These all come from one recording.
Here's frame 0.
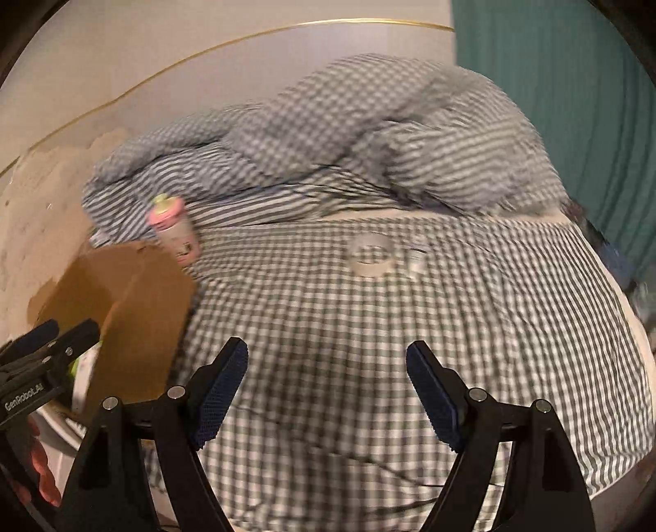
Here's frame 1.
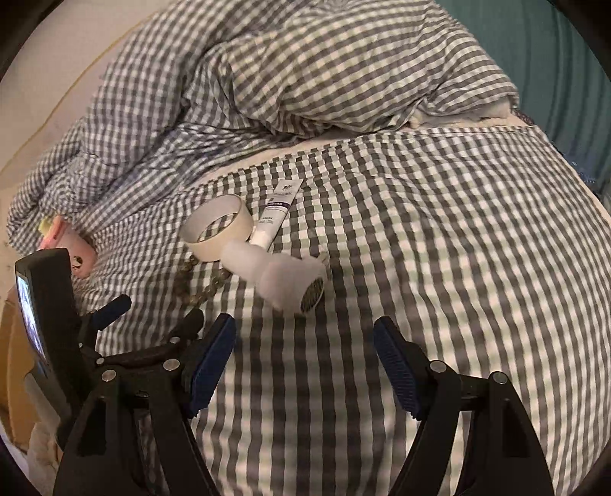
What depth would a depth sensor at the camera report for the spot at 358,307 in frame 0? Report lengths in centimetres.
about 37 cm

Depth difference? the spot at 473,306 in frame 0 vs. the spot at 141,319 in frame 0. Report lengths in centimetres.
about 8 cm

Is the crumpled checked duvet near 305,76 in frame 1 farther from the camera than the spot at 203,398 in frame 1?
yes

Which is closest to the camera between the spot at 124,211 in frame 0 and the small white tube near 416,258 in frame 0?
the small white tube near 416,258 in frame 0

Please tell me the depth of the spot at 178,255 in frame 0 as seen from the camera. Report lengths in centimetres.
about 48 cm

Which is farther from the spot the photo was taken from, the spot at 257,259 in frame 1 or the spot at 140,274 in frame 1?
the spot at 140,274 in frame 1

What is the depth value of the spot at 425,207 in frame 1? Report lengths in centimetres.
about 21 cm

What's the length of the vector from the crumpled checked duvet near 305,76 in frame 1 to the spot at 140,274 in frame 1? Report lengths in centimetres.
about 34 cm

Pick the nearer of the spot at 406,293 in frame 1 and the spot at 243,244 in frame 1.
the spot at 406,293 in frame 1

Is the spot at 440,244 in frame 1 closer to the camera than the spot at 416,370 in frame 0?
no

